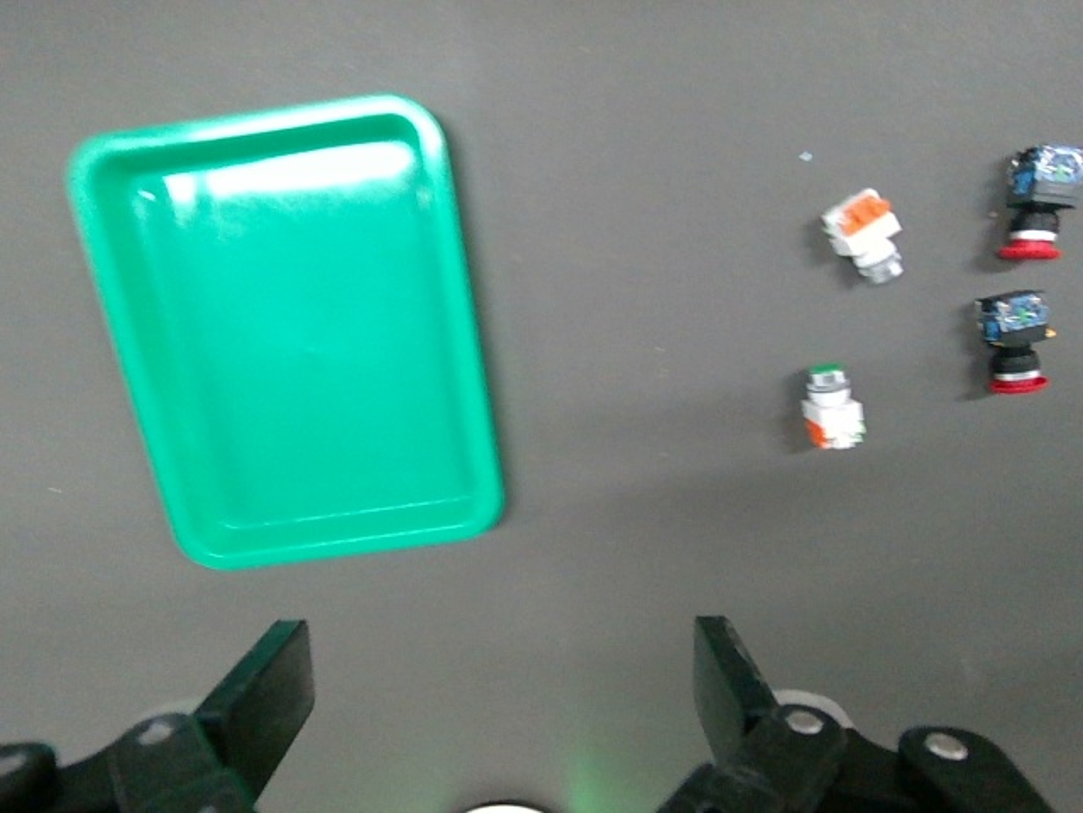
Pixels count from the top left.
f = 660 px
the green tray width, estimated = 26.7 cm
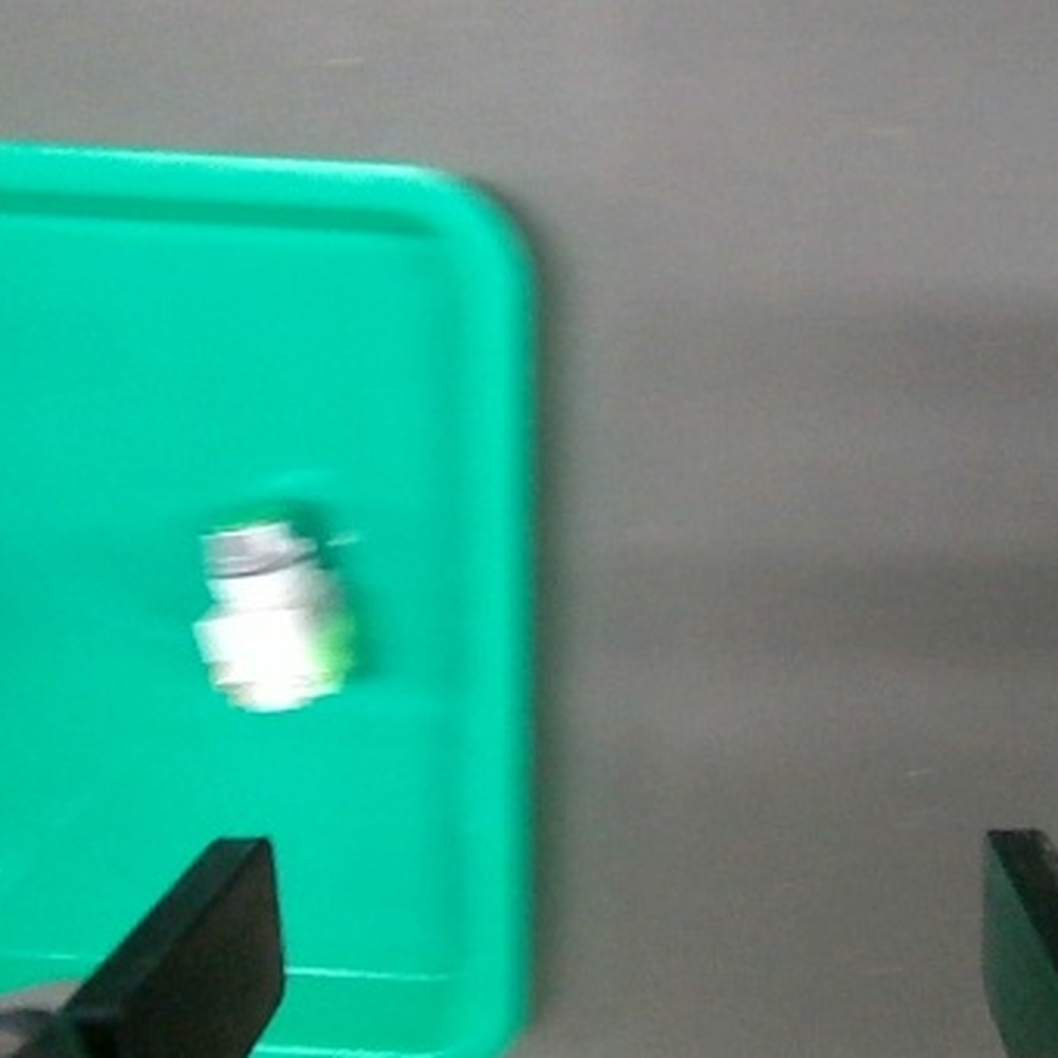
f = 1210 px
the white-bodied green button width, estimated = 4.6 cm
